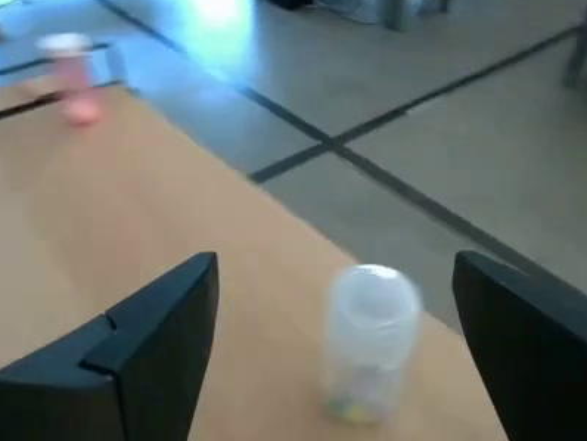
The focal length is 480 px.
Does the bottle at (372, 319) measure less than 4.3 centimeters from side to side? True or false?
true
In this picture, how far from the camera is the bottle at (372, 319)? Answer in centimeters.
15.7
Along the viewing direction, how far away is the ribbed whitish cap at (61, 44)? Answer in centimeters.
31.8
